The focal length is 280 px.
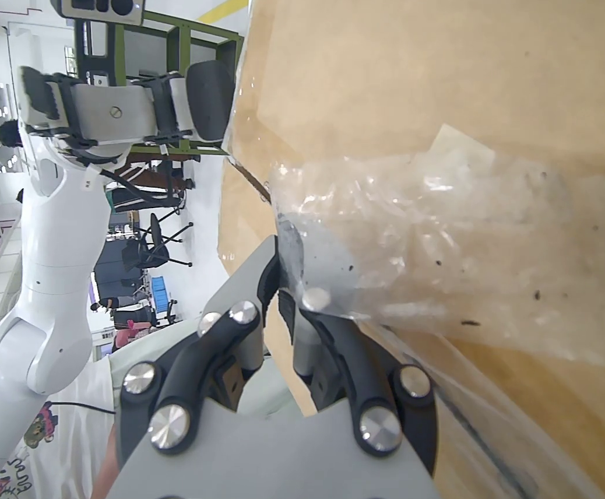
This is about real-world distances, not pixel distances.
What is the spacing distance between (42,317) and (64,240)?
3.71 inches

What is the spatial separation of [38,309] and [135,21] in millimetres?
314

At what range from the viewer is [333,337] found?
0.260 feet

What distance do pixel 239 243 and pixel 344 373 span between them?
17.9 centimetres

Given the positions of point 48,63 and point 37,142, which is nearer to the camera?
point 37,142

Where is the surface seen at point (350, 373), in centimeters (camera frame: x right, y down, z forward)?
(1.2, 3.1, 7.0)

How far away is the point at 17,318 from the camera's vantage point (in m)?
0.29

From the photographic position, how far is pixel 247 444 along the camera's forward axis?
55 mm

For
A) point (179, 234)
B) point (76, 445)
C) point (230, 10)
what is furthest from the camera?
point (179, 234)

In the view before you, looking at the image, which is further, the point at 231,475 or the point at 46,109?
the point at 46,109

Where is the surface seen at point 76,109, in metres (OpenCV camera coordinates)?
(-0.153, -0.094, 0.168)

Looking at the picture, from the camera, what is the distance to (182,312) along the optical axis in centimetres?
389.3

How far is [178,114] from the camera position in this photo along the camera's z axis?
0.661ft

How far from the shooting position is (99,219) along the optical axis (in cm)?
30.3

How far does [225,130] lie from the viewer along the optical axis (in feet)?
0.68

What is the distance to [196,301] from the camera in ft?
10.94

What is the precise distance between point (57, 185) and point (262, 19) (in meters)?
0.29

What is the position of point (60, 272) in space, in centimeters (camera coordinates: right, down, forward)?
(-27.3, 2.7, 28.9)

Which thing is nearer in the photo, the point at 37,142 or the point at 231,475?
the point at 231,475

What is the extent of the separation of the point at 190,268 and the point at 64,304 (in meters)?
3.24

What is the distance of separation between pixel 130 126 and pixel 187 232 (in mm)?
3255

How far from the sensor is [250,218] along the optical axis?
21.0 centimetres

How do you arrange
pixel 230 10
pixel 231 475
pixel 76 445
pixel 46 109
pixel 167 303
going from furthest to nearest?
pixel 167 303 > pixel 230 10 > pixel 76 445 > pixel 46 109 > pixel 231 475
